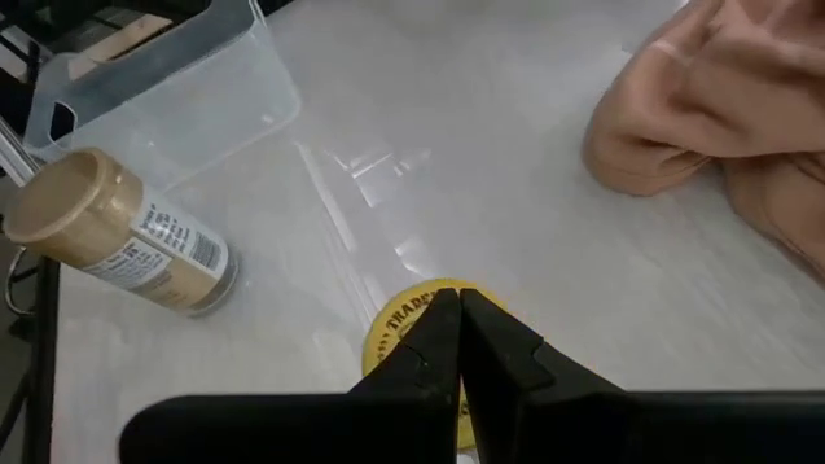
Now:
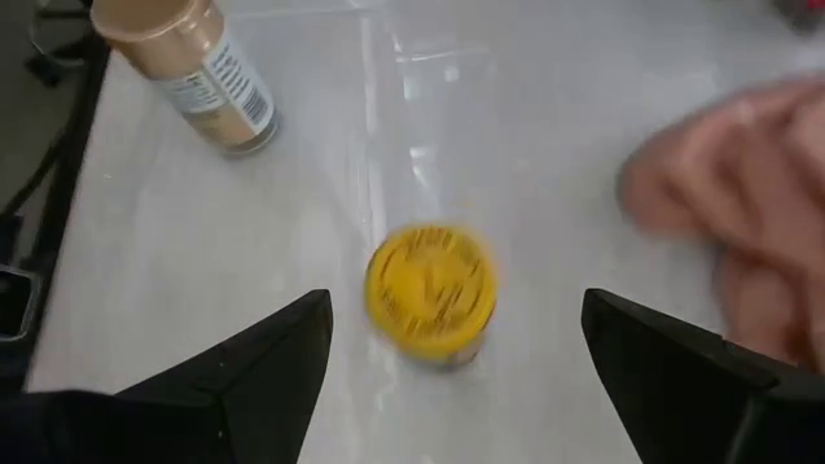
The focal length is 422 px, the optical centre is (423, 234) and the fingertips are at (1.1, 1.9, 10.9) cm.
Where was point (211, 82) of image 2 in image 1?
[149, 244]
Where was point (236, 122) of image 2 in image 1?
[191, 274]
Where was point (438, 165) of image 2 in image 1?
[424, 247]
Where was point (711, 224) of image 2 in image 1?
[696, 149]
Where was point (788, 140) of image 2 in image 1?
[720, 45]
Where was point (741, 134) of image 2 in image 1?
[675, 62]
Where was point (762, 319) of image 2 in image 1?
[808, 215]
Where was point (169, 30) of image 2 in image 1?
[83, 209]
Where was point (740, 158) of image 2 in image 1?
[686, 83]
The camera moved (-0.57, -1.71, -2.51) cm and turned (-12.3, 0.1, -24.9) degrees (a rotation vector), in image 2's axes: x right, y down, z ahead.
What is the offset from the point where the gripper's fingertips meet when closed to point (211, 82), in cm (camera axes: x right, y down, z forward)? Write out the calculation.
In image 1: (149, 244)
Lens distortion: small
Corrected for the turn = (149, 244) rotated by (12.3, -0.1, 24.9) degrees = (177, 31)
Disparity in y = 31 − 82 = -51 px
Pixels from centre = 31 − 234 = -203 px
Depth = (focal length × move down − pixels from centre × move ahead) ÷ disparity = (422 × (-1.71) − (-203) × (-2.51)) ÷ (-51) = (-721.62 − 509.53) ÷ (-51) = -1231.15 ÷ (-51) = 24.1 cm
Right of the camera ≈ -12.3 cm
Down from the camera ≈ -8.8 cm
From the fingertips = (right, down, depth) − fingertips = (-12.3, -8.8, 24.1) − (1.1, 1.9, 10.9) = (-13.4, -10.7, 13.2) cm
Is that point where the fingertips would close? no
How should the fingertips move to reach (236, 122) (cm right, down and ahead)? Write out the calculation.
In image 1: (191, 274)
Lens distortion: small
Corrected for the turn = (191, 274) rotated by (12.3, -0.1, 24.9) degrees = (208, 81)
Disparity in y = 81 − 122 = -41 px
Pixels from centre = 81 − 234 = -153 px
Depth = (focal length × move down − pixels from centre × move ahead) ÷ disparity = (422 × (-1.71) − (-153) × (-2.51)) ÷ (-41) = (-721.62 − 384.03) ÷ (-41) = -1105.65 ÷ (-41) = 27.0 cm
Right of the camera ≈ -12.2 cm
Down from the camera ≈ -7.3 cm
From the fingertips = (right, down, depth) − fingertips = (-12.2, -7.3, 27.0) − (1.1, 1.9, 10.9) = (-13.3, -9.2, 16.1) cm
Is that point where the fingertips would close? no
